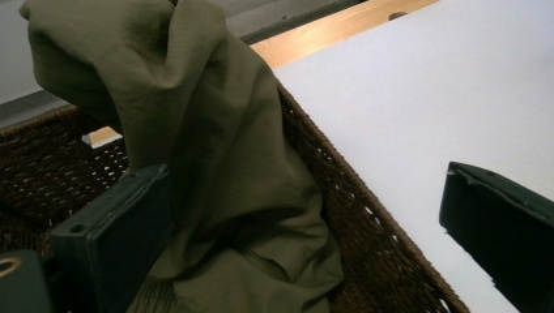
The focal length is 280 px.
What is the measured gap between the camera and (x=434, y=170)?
0.32m

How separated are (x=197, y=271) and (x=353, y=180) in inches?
4.93

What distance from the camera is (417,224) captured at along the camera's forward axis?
0.29 m

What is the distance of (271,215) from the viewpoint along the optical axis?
210mm

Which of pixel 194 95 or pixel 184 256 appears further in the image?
pixel 184 256

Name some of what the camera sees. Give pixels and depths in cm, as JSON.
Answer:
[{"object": "cloth", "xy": [222, 170], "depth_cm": 18.4}, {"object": "white tabletop", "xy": [423, 98], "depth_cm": 38.1}]

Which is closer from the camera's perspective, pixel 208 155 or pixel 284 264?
pixel 208 155

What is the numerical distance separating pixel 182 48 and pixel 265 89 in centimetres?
7.6

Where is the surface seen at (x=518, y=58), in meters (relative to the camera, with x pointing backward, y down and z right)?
(-0.416, -0.146, 0.356)

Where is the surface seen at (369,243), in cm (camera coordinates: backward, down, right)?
(-19.7, 6.0, 6.4)

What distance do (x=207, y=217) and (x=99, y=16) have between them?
0.12m

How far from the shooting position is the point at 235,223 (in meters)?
0.20

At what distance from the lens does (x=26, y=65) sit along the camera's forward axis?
113.4cm

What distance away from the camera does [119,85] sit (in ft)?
0.41

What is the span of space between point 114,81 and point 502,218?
0.15 metres

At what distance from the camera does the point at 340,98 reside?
1.269ft

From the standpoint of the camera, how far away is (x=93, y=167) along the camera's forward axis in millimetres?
274

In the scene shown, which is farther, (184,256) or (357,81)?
(357,81)
